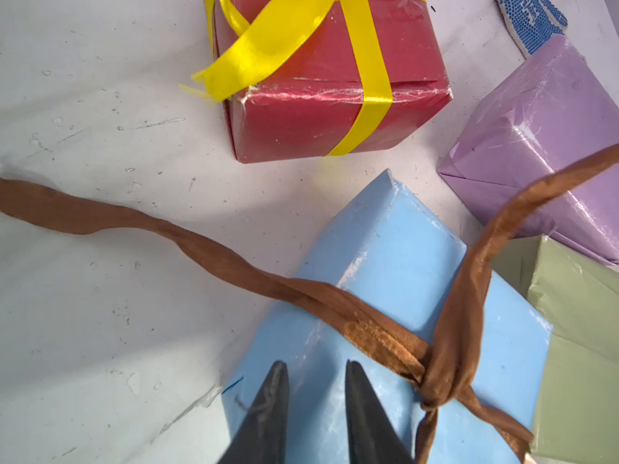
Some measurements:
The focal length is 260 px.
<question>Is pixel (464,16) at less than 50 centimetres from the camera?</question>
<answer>Yes.</answer>
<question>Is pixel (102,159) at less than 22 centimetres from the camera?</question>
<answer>Yes.</answer>
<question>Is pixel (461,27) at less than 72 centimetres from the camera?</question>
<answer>Yes.</answer>
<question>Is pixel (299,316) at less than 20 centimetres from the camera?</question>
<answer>Yes.</answer>
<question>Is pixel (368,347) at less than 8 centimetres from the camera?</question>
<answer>No.</answer>
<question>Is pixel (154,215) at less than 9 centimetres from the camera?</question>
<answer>No.</answer>
